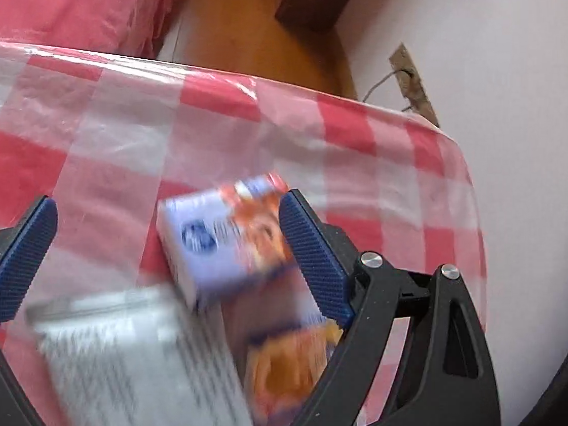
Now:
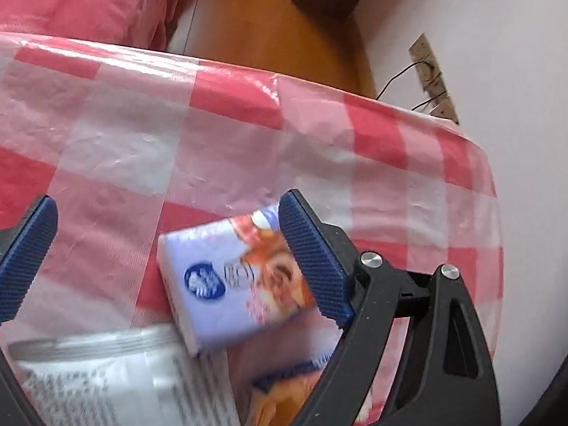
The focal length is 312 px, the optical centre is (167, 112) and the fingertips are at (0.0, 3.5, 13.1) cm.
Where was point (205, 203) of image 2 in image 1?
[195, 180]
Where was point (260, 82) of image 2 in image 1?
[239, 83]
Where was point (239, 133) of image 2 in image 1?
[223, 125]
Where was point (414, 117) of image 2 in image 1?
[385, 112]
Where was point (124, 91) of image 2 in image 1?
[125, 90]
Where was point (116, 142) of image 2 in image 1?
[118, 133]
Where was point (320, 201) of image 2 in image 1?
[296, 181]
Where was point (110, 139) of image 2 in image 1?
[113, 130]
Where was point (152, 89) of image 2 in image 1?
[148, 89]
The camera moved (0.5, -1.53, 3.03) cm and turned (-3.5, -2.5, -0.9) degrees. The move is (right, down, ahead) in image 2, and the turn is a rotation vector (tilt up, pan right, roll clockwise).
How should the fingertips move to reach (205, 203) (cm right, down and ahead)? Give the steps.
Match in image 1: (195, 180)
Lens distortion: small
With the camera's turn undone = (195, 180) rotated by (3.5, 2.5, 0.9) degrees = (207, 161)
Parallax in y = 161 − 203 = -42 px
Pixels from centre = 161 − 112 = 49 px
Depth = (focal length × move down − pixels from centre × move ahead) / parallax = (312 × (-1.53) − 49 × 3.03) / (-42) = (-477.36 − 148.47) / (-42) = -625.83 / (-42) = 14.9 cm
Right of the camera ≈ 1.9 cm
Down from the camera ≈ 4.5 cm
From the fingertips = (right, down, depth) − fingertips = (1.9, 4.5, 14.9) − (0.0, 3.5, 13.1) = (1.9, 1.0, 1.8) cm
Would closing now pinch that exact spot? maybe
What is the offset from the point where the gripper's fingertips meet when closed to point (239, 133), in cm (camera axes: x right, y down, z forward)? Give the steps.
Match in image 1: (223, 125)
Lens distortion: small
With the camera's turn undone = (223, 125) rotated by (3.5, 2.5, 0.9) degrees = (237, 107)
Parallax in y = 107 − 133 = -26 px
Pixels from centre = 107 − 112 = -5 px
Depth = (focal length × move down − pixels from centre × move ahead) / parallax = (312 × (-1.53) − (-5) × 3.03) / (-26) = (-477.36 − (-15.15)) / (-26) = -462.21 / (-26) = 17.8 cm
Right of the camera = (x − centre x) × depth / focal length = (239 − 167) × 17.8 / 312 = 4.1 cm
Down from the camera = (y − centre y) × depth / focal length = (133 − 112) × 17.8 / 312 = 1.2 cm
From the fingertips = (right, down, depth) − fingertips = (4.1, 1.2, 17.8) − (0.0, 3.5, 13.1) = (4.1, -2.3, 4.7) cm
Would closing now pinch that exact spot? no
